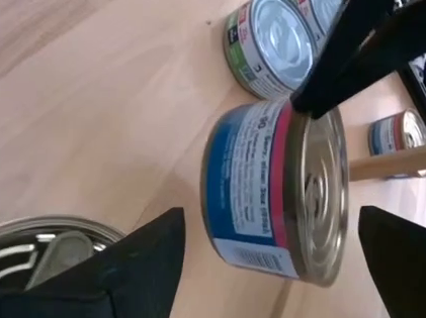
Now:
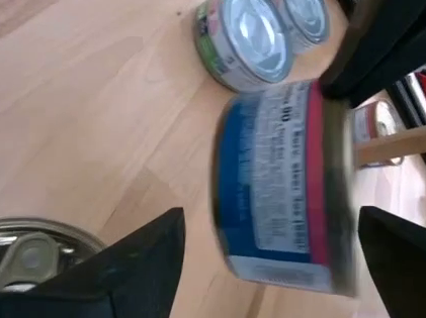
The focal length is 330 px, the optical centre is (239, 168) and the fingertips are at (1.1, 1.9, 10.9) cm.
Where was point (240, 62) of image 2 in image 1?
[267, 70]
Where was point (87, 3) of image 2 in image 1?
[124, 13]
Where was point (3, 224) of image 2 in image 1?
[45, 222]
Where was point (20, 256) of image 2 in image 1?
[59, 253]
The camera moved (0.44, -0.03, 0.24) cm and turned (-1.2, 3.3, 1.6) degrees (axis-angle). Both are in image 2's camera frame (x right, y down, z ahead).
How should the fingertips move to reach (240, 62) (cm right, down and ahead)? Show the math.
Match in image 1: (267, 70)
Lens distortion: small
Corrected for the turn = (267, 70) rotated by (1.2, -3.3, -1.6) degrees = (245, 62)
Parallax in x = 245 - 240 = 5 px, too small to triangulate
Depth by eye ≈ 23.8 cm
Right of the camera = (x - centre x) * depth / focal length = (240 - 239) * 23.8 / 330 = 0.1 cm
Down from the camera = (y - centre y) * depth / focal length = (62 - 168) * 23.8 / 330 = -7.6 cm
Offset = (right, down, depth) - fingertips = (0.1, -7.6, 23.8) - (1.1, 1.9, 10.9) = (-1.0, -9.5, 12.9) cm
Between the fingers? no
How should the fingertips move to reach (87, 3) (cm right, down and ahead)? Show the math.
Match in image 1: (124, 13)
Lens distortion: small
Corrected for the turn = (124, 13) rotated by (1.2, -3.3, -1.6) degrees = (96, 4)
Parallax in x = 96 - 87 = 9 px, too small to triangulate
Depth by eye ≈ 19.1 cm
Right of the camera ≈ -8.9 cm
Down from the camera ≈ -9.7 cm
Offset = (right, down, depth) - fingertips = (-8.9, -9.7, 19.1) - (1.1, 1.9, 10.9) = (-10.0, -11.6, 8.2) cm
Between the fingers? no
